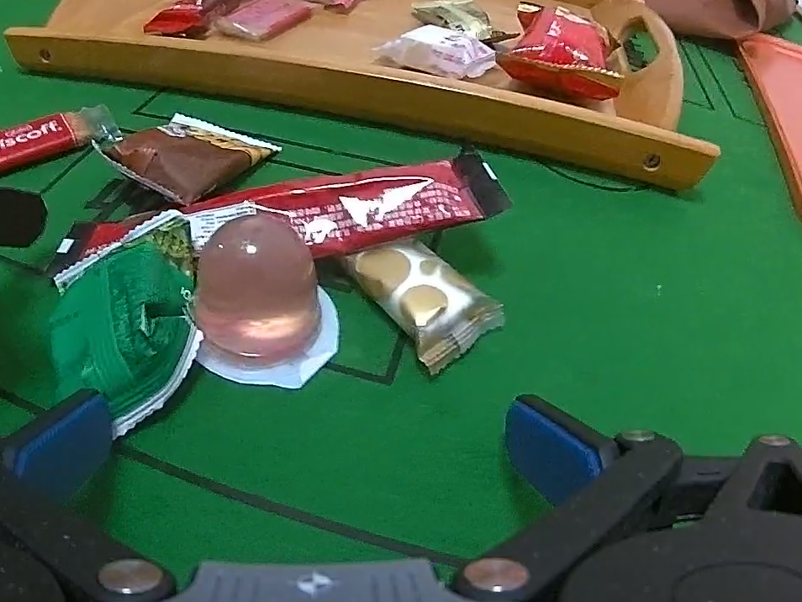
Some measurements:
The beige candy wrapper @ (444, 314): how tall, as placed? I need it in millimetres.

About 15 millimetres

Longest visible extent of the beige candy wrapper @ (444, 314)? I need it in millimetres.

About 41 millimetres

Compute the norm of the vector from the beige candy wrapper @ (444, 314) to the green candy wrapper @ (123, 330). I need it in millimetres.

About 90 millimetres

